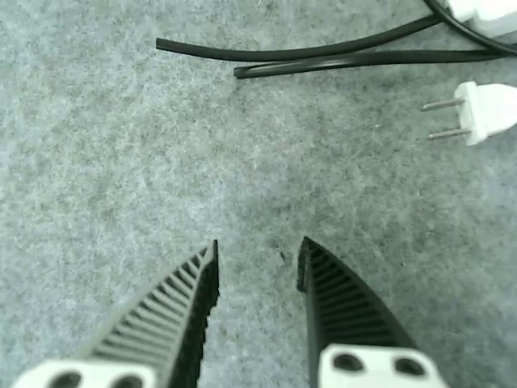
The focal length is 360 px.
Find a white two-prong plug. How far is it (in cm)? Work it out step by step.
Location: (487, 107)
Edges: (469, 82), (469, 145)
Span in the image = 145 − 82 = 63 px
Actual span ≈ 2.5 cm
Depth = focal length × actual span ÷ span in the image = 360 × 2.5 ÷ 63 = 14.3 cm
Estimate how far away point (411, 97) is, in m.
0.161
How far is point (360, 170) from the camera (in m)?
0.158
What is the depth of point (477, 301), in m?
0.142
